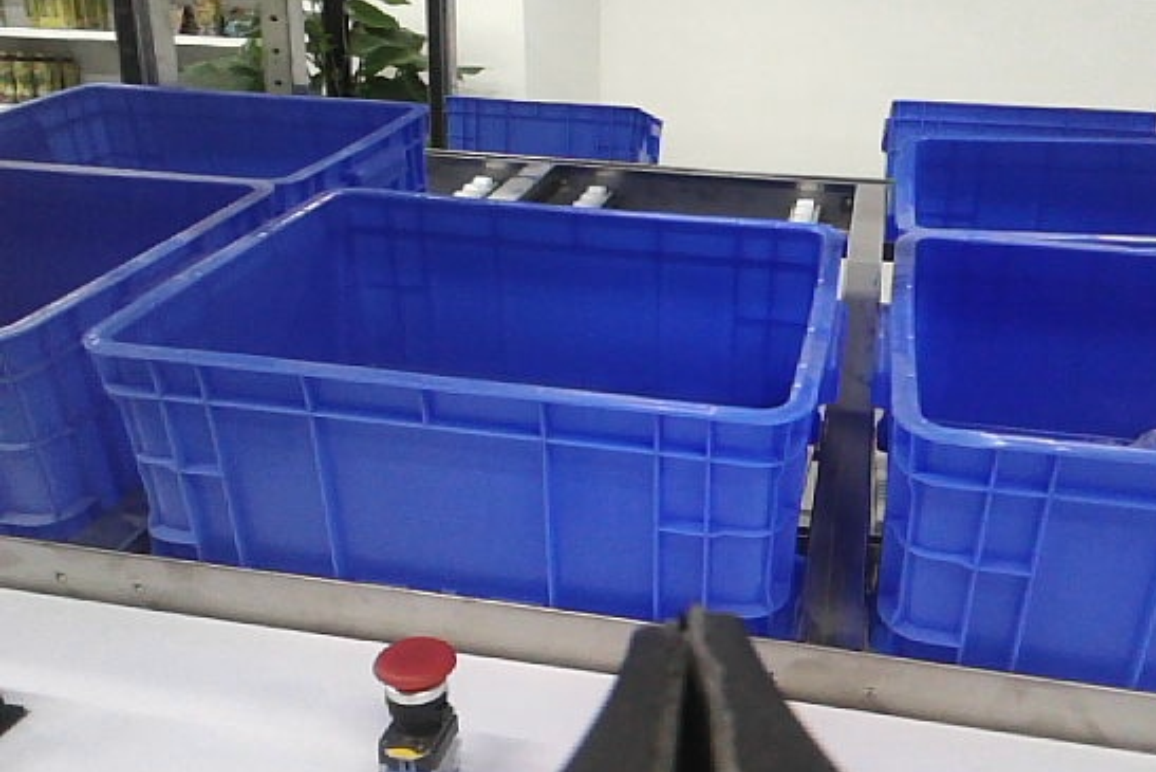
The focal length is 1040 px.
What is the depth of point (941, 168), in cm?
104.5
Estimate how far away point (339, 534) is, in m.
0.634
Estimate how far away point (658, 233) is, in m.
0.821
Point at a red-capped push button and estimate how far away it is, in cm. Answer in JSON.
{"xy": [415, 665], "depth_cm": 49.3}
